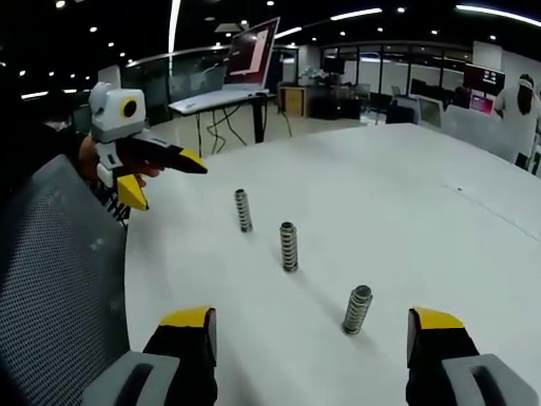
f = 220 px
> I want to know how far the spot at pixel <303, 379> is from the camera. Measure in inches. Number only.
5.1
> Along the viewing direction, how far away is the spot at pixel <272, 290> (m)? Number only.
0.211
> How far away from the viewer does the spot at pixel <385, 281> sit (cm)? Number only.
20.0
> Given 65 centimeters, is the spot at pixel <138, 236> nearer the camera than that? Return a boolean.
true
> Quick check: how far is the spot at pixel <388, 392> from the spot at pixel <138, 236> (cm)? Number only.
37.2
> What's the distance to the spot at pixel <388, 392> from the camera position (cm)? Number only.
10.3
